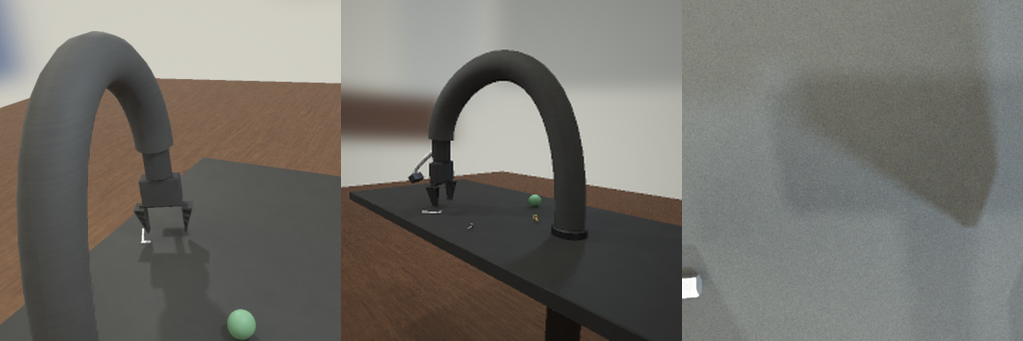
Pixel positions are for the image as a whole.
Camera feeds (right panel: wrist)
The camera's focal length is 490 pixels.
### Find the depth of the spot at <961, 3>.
8.5 cm

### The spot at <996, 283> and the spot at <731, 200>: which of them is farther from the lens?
the spot at <996, 283>

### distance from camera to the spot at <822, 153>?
10.1 cm

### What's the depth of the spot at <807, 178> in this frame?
10.4 cm

